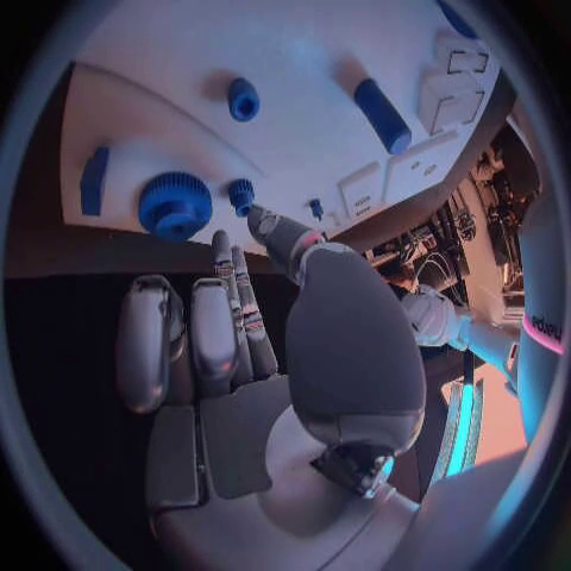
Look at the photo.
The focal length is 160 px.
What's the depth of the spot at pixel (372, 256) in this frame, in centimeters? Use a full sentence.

In this image, the depth of the spot at pixel (372, 256) is roughly 146.3 centimeters.

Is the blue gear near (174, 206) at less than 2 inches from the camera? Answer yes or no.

no

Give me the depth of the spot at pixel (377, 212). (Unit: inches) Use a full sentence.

The distance between the lens and the spot at pixel (377, 212) is 10.8 inches.

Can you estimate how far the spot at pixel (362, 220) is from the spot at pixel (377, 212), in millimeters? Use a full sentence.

The spot at pixel (362, 220) lies at a distance from the spot at pixel (377, 212) of about 35 millimeters.

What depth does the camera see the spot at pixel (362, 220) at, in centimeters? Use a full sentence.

The z-distance from the camera to the spot at pixel (362, 220) is 29.5 centimeters.

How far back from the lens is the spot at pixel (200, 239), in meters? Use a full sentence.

The camera is separated from the spot at pixel (200, 239) by 0.177 meters.

